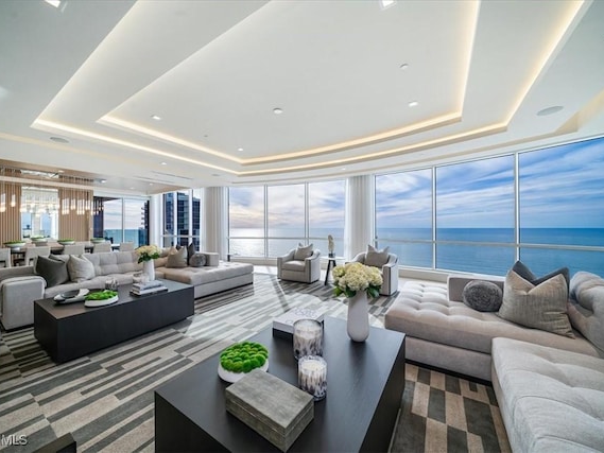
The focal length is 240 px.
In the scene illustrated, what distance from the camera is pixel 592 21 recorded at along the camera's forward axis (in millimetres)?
1650

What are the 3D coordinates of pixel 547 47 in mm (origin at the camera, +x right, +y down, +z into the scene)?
(1991, -1462, 2059)

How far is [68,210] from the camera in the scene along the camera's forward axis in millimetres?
7296

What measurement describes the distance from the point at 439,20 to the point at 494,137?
8.98 feet

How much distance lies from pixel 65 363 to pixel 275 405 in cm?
259

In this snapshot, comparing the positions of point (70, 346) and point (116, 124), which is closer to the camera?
point (70, 346)

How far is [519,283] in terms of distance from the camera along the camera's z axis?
232 cm

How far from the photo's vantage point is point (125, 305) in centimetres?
272

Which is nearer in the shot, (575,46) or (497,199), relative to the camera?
(575,46)

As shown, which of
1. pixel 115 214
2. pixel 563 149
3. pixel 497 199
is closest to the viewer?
pixel 563 149

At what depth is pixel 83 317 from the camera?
7.88 feet

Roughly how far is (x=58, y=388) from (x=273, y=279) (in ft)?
14.1

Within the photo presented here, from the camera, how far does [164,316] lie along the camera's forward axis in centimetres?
310

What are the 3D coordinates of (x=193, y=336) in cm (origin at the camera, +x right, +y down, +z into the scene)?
(-132, 134, 291)

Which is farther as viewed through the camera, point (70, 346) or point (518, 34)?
point (70, 346)

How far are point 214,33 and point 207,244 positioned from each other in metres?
7.60

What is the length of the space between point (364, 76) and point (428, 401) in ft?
10.0

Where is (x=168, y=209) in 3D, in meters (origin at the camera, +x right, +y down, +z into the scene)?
(-5.86, -0.74, 10.43)

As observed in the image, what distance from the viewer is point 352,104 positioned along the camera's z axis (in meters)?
3.24

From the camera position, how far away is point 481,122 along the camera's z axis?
356 centimetres

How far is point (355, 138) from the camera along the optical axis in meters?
4.52

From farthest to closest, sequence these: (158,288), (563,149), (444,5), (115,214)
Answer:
1. (115,214)
2. (563,149)
3. (158,288)
4. (444,5)

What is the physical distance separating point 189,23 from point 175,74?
1024 millimetres
